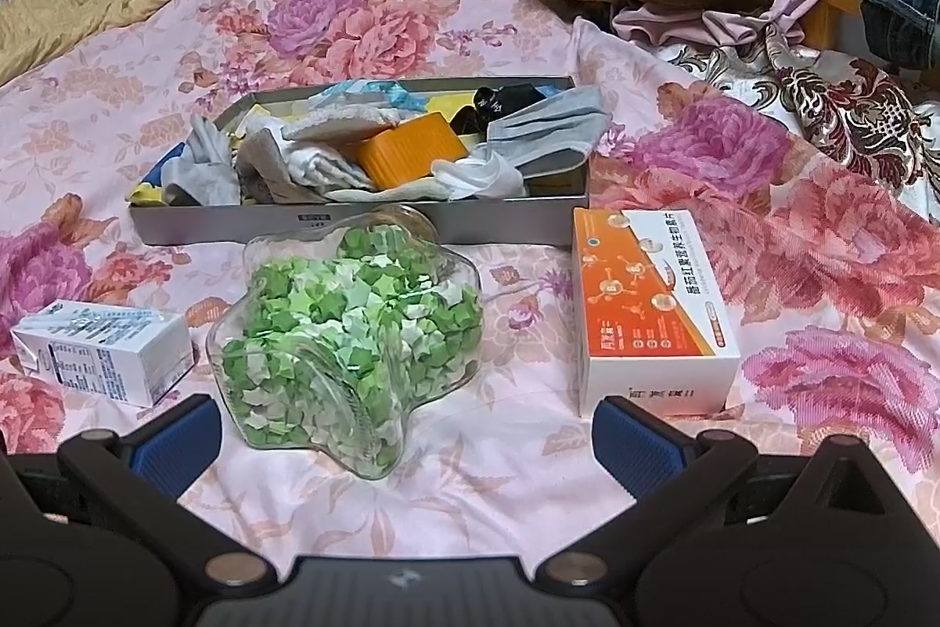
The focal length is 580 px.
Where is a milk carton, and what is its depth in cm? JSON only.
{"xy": [106, 355], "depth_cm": 28.9}
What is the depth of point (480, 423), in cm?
27.1
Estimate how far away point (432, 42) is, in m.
0.683
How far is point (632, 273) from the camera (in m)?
0.294
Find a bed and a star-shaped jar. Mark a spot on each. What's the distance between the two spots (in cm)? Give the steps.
Bed: at (830, 265), depth ≈ 26.9 cm
Star-shaped jar: at (353, 336), depth ≈ 27.7 cm
Difference in the image plane ≈ 27.0 cm
Depth difference = 27.7 − 26.9 = 0.8 cm
Straight-line distance = √(difference in the image plane² + depth difference²) = √(27.0² + 0.8²) = 27.0 cm
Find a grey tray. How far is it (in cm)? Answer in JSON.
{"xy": [348, 221], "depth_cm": 37.2}
